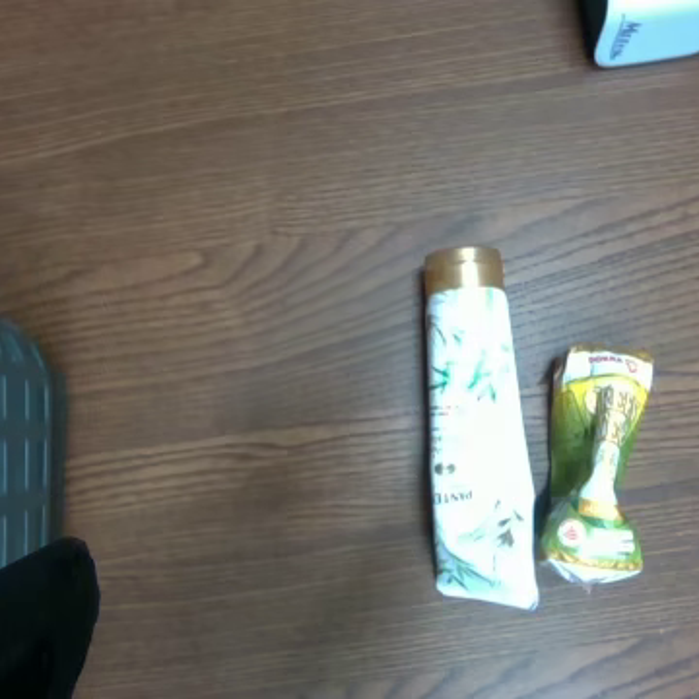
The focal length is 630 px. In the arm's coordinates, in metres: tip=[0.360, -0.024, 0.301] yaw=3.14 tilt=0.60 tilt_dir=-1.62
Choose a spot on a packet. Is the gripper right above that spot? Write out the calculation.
Packet: pixel (602, 379)
Where the gripper would land: (396, 475)
Offset right in the image ≈ 0.119 m
Offset up in the image ≈ 0.057 m
Image right, in the arm's axes = (cos(yaw), sin(yaw)) = (cos(3.14), sin(3.14)) = (-1.000, 0.002)
Image up, in the arm's axes = (-sin(yaw), cos(yaw)) = (-0.002, -1.000)
Move = offset right × image right + offset up × image up = 0.119 × (-1.000, 0.002) + 0.057 × (-0.002, -1.000) = (-0.119, -0.057) m
Goal = tip + move = (0.360, -0.024) + (-0.119, -0.057) = (0.241, -0.081) m
Distance to move = √((-0.119)² + (-0.057)²) = 0.132 m
Lined up (within 0.02 m)? 0.132 ≥ 0.02, so no
